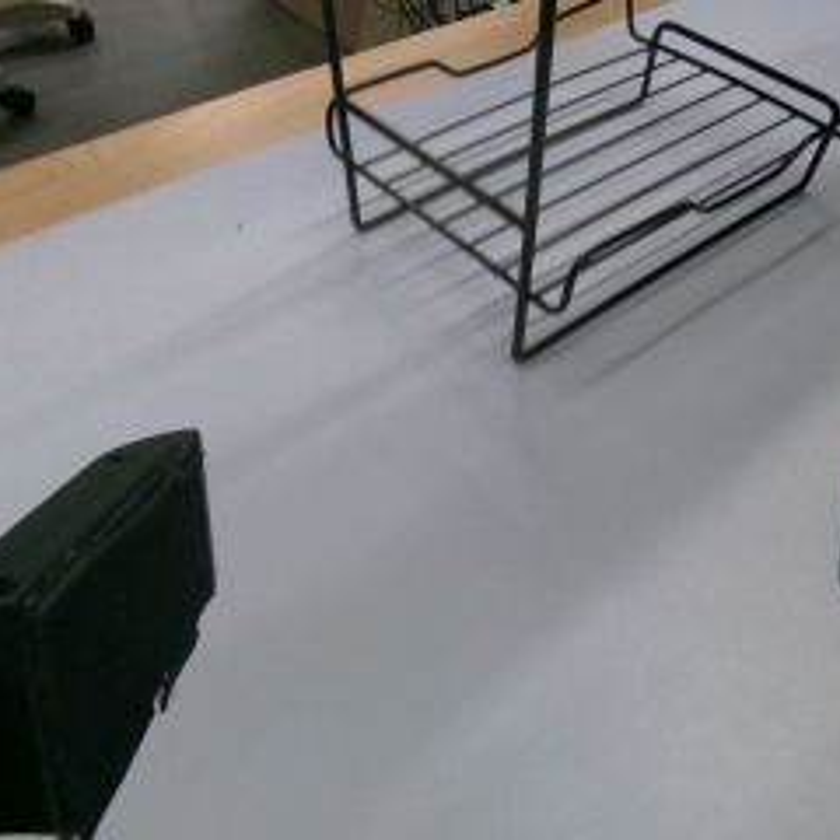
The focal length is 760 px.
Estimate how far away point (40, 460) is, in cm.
26.0
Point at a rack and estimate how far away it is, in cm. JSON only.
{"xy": [586, 176], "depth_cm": 37.7}
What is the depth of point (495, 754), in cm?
20.2
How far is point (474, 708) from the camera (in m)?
0.21
